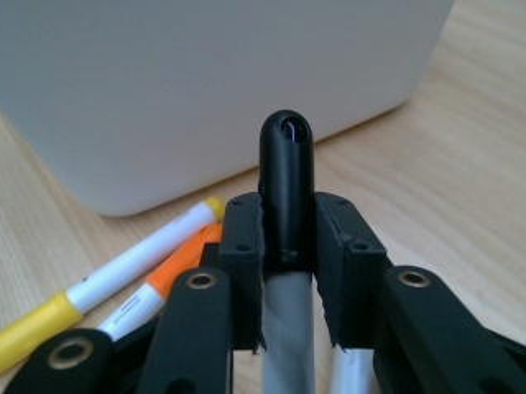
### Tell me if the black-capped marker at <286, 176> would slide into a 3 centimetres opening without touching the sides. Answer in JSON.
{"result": true}

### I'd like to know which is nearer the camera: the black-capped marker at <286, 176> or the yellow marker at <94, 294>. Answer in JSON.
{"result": "black-capped marker"}

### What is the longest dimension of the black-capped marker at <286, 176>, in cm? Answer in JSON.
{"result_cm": 4.8}

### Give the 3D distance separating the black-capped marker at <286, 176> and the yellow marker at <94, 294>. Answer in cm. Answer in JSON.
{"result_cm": 12.2}

